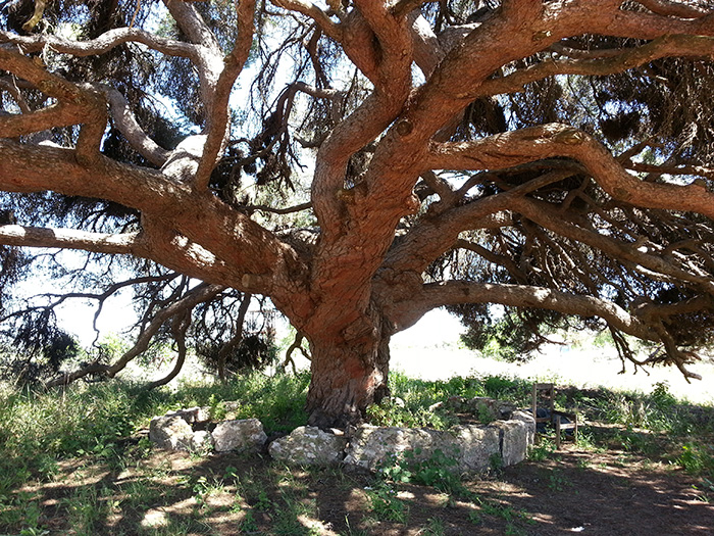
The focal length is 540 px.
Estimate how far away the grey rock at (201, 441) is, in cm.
533.6
